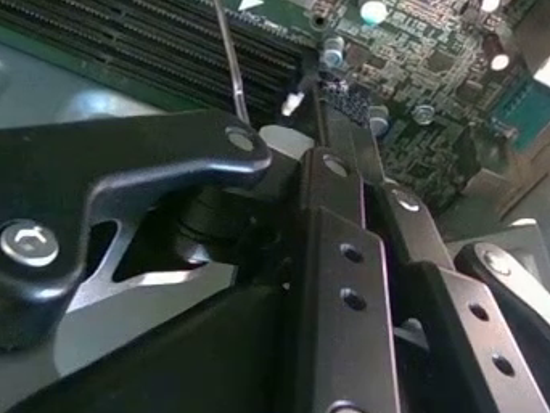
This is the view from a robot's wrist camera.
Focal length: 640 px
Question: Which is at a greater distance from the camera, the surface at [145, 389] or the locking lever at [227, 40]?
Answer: The locking lever at [227, 40].

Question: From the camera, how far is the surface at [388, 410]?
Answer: 7.0 centimetres.

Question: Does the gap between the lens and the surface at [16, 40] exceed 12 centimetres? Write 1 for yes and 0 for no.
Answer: 1

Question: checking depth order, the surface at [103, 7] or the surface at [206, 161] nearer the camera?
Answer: The surface at [206, 161].

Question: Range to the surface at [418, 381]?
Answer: 8.7 centimetres.

